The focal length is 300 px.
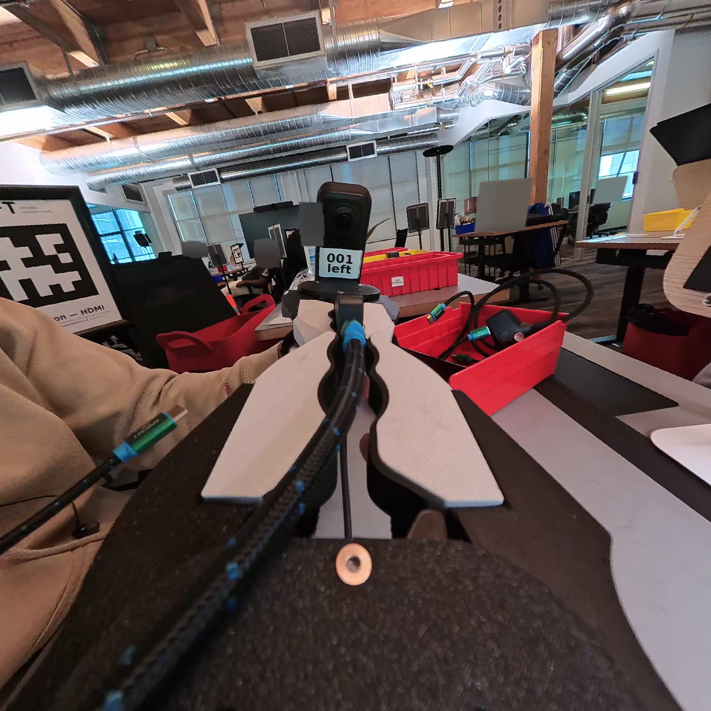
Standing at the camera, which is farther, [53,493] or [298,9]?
[298,9]

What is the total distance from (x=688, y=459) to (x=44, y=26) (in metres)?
4.723

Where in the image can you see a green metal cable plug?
[152,427]

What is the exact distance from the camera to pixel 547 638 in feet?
0.139

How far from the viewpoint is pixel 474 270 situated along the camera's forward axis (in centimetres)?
468.5

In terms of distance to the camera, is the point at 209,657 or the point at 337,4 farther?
the point at 337,4

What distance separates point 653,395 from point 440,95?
623.5 cm

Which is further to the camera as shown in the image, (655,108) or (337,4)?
(655,108)

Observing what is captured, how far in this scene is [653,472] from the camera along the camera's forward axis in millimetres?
302

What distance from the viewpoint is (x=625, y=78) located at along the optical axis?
411.4 centimetres

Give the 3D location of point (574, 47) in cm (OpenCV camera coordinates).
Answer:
(238.9, -335.5, 325.4)

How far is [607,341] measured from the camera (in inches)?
83.85

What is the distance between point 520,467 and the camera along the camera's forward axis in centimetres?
7.1

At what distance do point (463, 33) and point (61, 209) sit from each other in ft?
13.151

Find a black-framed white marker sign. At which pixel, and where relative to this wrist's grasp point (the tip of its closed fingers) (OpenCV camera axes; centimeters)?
[46,261], offset (-62.8, -18.2, 46.3)

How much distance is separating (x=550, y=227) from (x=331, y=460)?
3682 millimetres

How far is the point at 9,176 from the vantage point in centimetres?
380.6

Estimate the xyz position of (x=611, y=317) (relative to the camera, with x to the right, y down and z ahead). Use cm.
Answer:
(224.2, -33.6, 261.5)

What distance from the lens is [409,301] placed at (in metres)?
0.903
